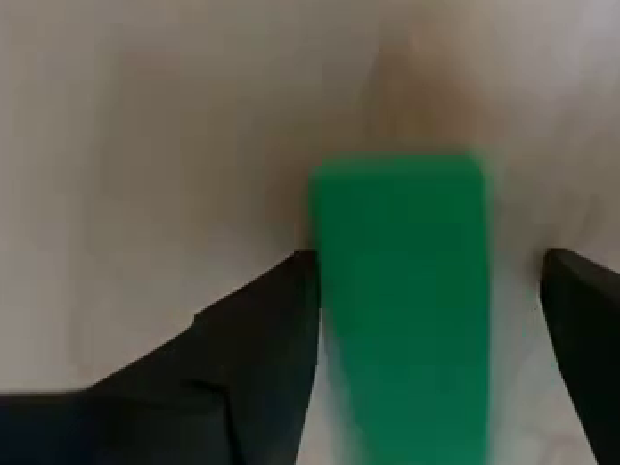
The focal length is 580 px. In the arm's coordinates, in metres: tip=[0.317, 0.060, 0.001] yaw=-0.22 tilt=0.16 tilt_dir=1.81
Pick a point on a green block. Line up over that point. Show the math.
Green block: pixel (401, 305)
Where the gripper would land: (435, 273)
Offset right in the picture ≈ -0.006 m
Offset up in the picture ≈ -0.004 m
Picture right, in the arm's axes = (cos(yaw), sin(yaw)) = (cos(-0.22), sin(-0.22)) = (0.976, -0.218)
Picture up, in the arm's axes = (-sin(yaw), cos(yaw)) = (0.218, 0.976)
Move = offset right × picture right + offset up × picture up = -0.006 × (0.976, -0.218) + (-0.004) × (0.218, 0.976) = (-0.007, -0.003) m
Goal = tip + move = (0.317, 0.060) + (-0.007, -0.003) = (0.310, 0.057) m
Distance to move = √((-0.007)² + (-0.003)²) = 0.008 m
Lined up before moving (within 0.02 m)? 0.008 < 0.02, so yes
